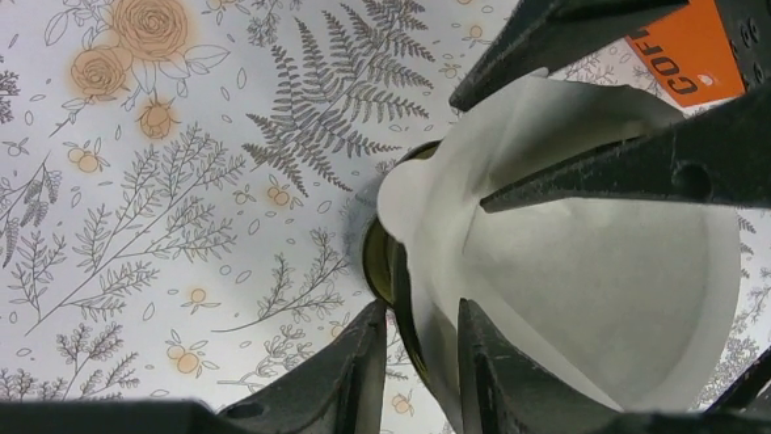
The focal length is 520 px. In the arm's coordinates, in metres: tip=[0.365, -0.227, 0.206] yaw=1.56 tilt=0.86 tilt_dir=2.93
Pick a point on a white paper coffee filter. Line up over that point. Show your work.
White paper coffee filter: pixel (612, 291)
Going straight down, the gripper lands at: (420, 315)
Offset right in the image ≈ 0.069 m
Offset up in the image ≈ 0.004 m
Image right, in the arm's axes = (cos(yaw), sin(yaw)) = (cos(1.56), sin(1.56)) = (0.011, 1.000)
Image up, in the arm's axes = (-sin(yaw), cos(yaw)) = (-1.000, 0.011)
Move = offset right × image right + offset up × image up = 0.069 × (0.011, 1.000) + 0.004 × (-1.000, 0.011) = (-0.003, 0.069) m
New position = tip + move = (0.365, -0.227) + (-0.003, 0.069) = (0.362, -0.158) m
Distance to move = √((-0.003)² + 0.069²) = 0.069 m
Lined up before moving (within 0.02 m)? 0.069 ≥ 0.02, so no
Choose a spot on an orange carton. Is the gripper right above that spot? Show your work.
Orange carton: pixel (686, 50)
Going straight down, the gripper lands at: (420, 315)
Offset right in the image ≈ 0.212 m
Offset up in the image ≈ 0.143 m
Image right, in the arm's axes = (cos(yaw), sin(yaw)) = (cos(1.56), sin(1.56)) = (0.011, 1.000)
Image up, in the arm's axes = (-sin(yaw), cos(yaw)) = (-1.000, 0.011)
Move = offset right × image right + offset up × image up = 0.212 × (0.011, 1.000) + 0.143 × (-1.000, 0.011) = (-0.141, 0.214) m
New position = tip + move = (0.365, -0.227) + (-0.141, 0.214) = (0.224, -0.013) m
Distance to move = √((-0.141)² + 0.214²) = 0.256 m
Lined up (within 0.02 m)? 0.256 ≥ 0.02, so no
